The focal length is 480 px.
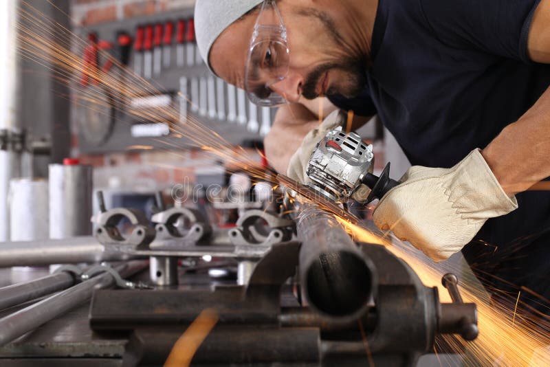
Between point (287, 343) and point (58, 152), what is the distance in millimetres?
1812

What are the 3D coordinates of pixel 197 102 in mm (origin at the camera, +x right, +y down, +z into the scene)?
(-672, -708, 4160)

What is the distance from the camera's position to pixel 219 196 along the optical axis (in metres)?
3.27

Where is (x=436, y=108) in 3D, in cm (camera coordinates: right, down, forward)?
(43, -20, 128)

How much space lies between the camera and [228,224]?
7.97 feet

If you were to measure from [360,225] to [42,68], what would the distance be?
1.64 m

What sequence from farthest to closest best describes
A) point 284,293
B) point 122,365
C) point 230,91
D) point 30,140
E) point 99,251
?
1. point 230,91
2. point 30,140
3. point 99,251
4. point 284,293
5. point 122,365

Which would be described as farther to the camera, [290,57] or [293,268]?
[290,57]

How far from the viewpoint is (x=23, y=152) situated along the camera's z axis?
1.98 metres

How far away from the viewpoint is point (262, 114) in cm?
386

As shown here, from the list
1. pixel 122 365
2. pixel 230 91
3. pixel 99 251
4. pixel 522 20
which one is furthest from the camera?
pixel 230 91

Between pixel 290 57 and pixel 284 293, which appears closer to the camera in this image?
pixel 284 293

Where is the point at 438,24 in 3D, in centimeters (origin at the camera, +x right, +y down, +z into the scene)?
(37, -36, 109)

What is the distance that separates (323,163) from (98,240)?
71 centimetres

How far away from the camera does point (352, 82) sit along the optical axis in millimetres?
1568

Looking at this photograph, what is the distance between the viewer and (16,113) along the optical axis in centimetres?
204

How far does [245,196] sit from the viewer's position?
10.1ft

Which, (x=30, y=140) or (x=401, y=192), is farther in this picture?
(x=30, y=140)

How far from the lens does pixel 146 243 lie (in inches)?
51.7

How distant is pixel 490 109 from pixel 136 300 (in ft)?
3.42

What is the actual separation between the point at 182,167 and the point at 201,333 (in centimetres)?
393

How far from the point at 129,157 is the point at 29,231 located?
2.94 metres

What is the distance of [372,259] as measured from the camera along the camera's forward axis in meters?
0.60
